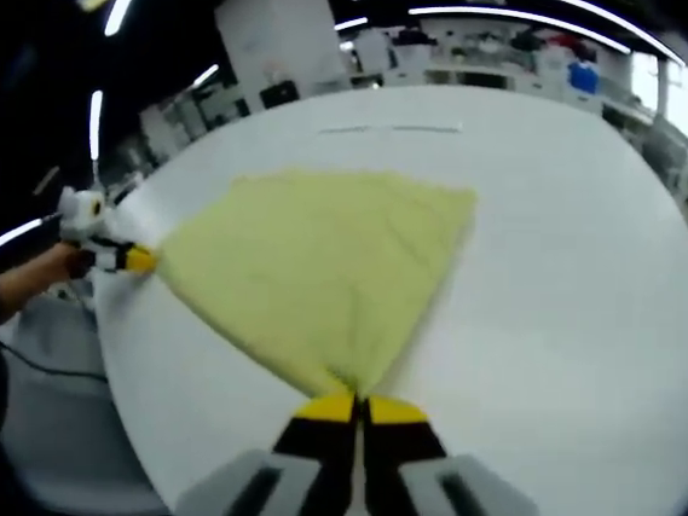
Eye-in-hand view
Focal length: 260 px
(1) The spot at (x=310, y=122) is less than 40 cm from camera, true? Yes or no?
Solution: no
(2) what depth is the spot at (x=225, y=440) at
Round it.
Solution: roughly 11 cm
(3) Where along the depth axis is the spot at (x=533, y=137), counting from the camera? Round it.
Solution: roughly 31 cm
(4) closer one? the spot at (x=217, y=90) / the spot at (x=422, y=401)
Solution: the spot at (x=422, y=401)
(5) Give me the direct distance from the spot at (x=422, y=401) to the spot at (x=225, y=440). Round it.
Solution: roughly 12 cm
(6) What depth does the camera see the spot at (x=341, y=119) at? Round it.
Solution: roughly 56 cm
